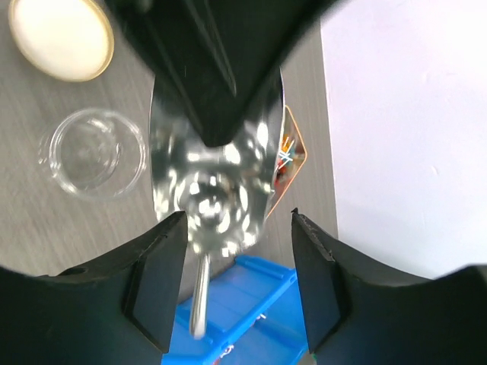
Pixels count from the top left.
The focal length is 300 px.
how much left or right till im lined up with the shiny metal scoop
Report lengths in metres. Positive means right.
=> -0.008
Along the direction of approach, how far does the shiny metal scoop lie ahead of the tips, in metres?
=> 0.011
